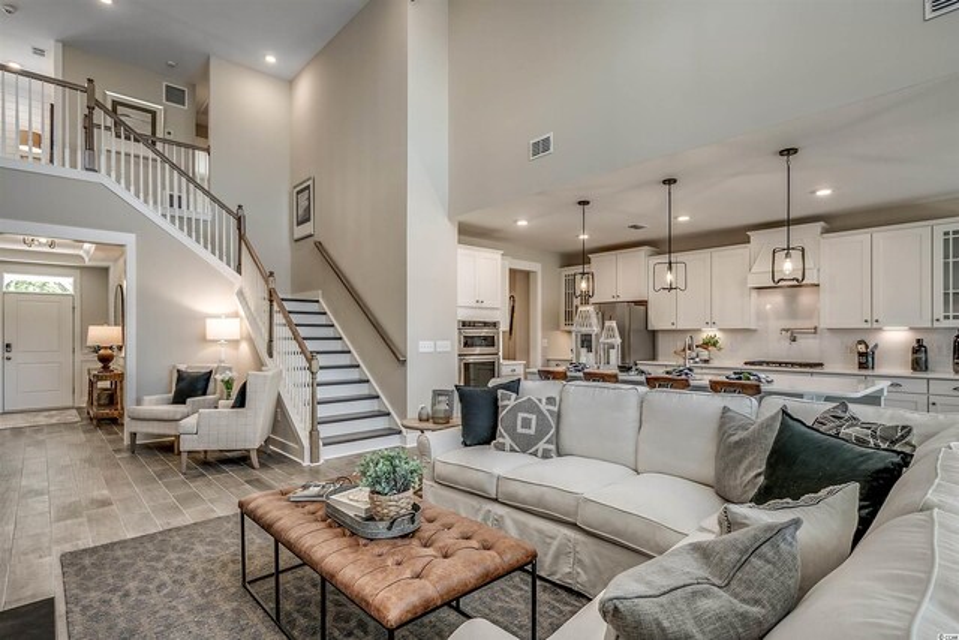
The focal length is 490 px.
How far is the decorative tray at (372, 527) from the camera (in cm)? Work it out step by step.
Opposite edges: (324, 503), (421, 524)
Real span ≈ 40.7 cm
Apparent span = √((421 − 324)² + (524 − 503)²) = 99 px
Depth = focal length × real span / apparent span = 490 × 40.7 / 99 = 201.4 cm
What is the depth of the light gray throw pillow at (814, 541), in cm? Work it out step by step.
Opposite edges: (716, 521), (858, 521)
Real span ≈ 33.7 cm
Apparent span = 858 − 716 = 142 px
Depth = focal length × real span / apparent span = 490 × 33.7 / 142 = 116.3 cm
